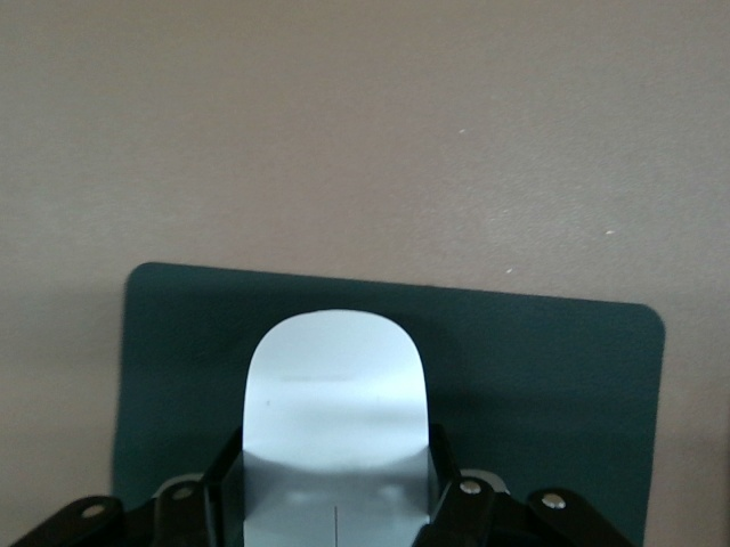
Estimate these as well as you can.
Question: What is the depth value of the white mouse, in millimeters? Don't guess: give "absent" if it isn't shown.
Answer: 141

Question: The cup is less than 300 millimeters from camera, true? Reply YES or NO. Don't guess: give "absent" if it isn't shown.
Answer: absent

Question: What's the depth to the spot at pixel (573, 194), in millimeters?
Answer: 157

